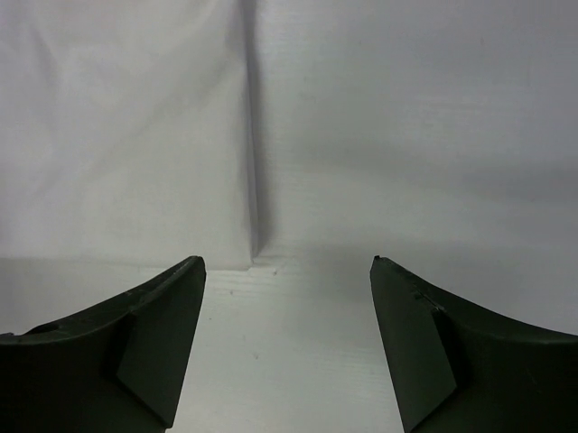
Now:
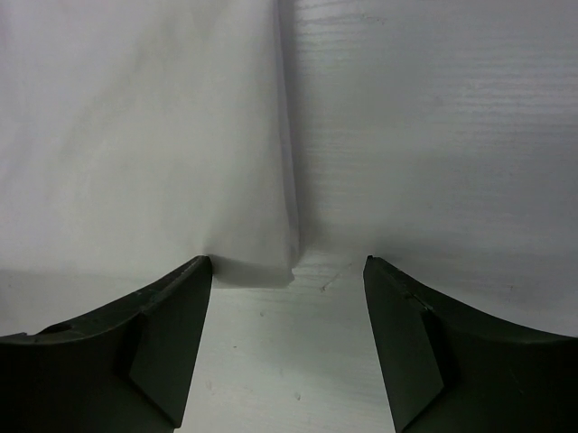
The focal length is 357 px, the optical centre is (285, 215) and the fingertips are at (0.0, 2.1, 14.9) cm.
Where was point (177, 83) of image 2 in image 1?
[180, 133]
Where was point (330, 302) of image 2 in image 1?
[281, 283]
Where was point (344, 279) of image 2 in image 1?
[292, 265]
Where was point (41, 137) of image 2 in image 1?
[74, 162]
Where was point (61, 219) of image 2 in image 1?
[83, 220]
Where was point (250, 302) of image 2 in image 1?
[222, 284]
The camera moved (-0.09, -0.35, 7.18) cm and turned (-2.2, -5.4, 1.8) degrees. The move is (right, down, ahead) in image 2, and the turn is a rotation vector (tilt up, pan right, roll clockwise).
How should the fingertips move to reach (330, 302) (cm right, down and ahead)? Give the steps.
Match in image 1: (281, 283)
Lens distortion: small
Corrected for the turn = (281, 283) rotated by (2.2, 5.4, -1.8) degrees = (317, 269)
Parallax in y = 269 − 302 = -33 px
Pixels from centre = 269 − 215 = 54 px
Depth = (focal length × move down − pixels from centre × move ahead) ÷ parallax = (357 × (-0.35) − 54 × 7.18) ÷ (-33) = (-124.95 − 387.72) ÷ (-33) = -512.67 ÷ (-33) = 15.5 cm
Right of the camera = (x − centre x) × depth ÷ focal length = (330 − 285) × 15.5 ÷ 357 = 2.0 cm
Down from the camera = (y − centre y) × depth ÷ focal length = (302 − 215) × 15.5 ÷ 357 = 3.8 cm
Offset = (right, down, depth) − fingertips = (2.0, 3.8, 15.5) − (0.0, 2.1, 14.9) = (2.0, 1.7, 0.6) cm
Would closing now pinch that exact spot? maybe
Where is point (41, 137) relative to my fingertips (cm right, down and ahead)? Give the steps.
Match in image 1: (74, 162)
Lens distortion: small
Corrected for the turn = (74, 162) rotated by (2.2, 5.4, -1.8) degrees = (114, 157)
Parallax in x = 114 − 41 = 73 px
Pixels from centre = 114 − 285 = -171 px
Depth = (focal length × move right − pixels from centre × move ahead) ÷ parallax = (357 × (-0.09) − (-171) × 7.18) ÷ 73 = (-32.13 − (-1227.78)) ÷ 73 = 1195.65 ÷ 73 = 16.4 cm
Right of the camera ≈ -11.4 cm
Down from the camera ≈ -3.6 cm
Offset = (right, down, depth) − fingertips = (-11.4, -3.6, 16.4) − (0.0, 2.1, 14.9) = (-11.4, -5.7, 1.5) cm
Would closing now pinch that exact spot? no
